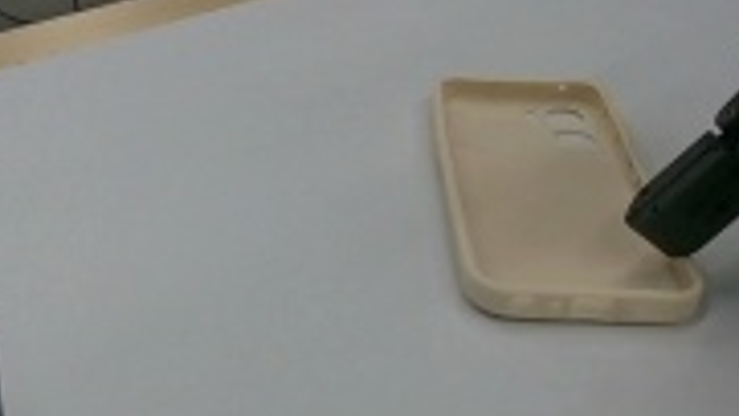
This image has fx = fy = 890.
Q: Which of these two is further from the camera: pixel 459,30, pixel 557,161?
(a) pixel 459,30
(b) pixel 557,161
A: (a) pixel 459,30
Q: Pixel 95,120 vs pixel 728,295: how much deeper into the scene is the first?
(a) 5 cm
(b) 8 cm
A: (b) 8 cm
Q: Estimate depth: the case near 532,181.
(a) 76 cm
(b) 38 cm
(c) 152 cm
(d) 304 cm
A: (b) 38 cm
